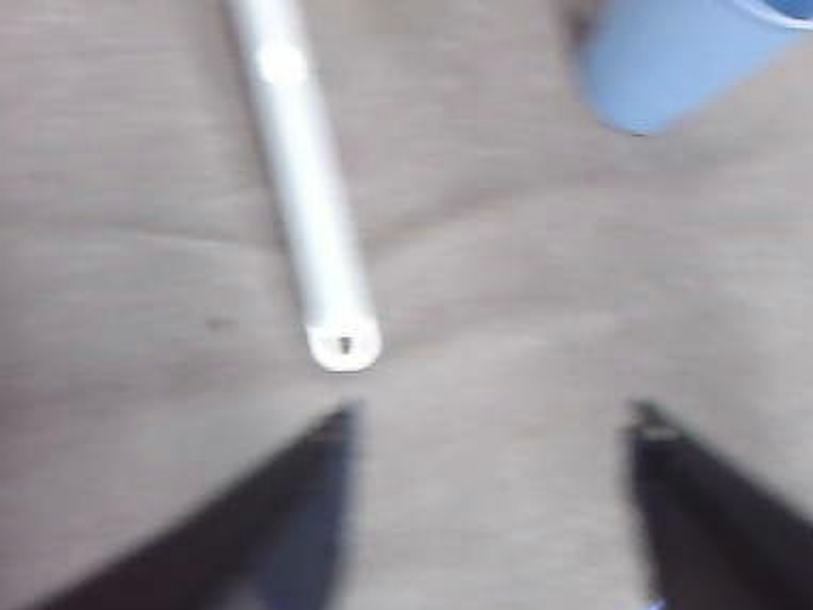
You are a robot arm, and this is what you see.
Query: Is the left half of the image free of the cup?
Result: Yes
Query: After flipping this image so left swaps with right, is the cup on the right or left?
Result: Left
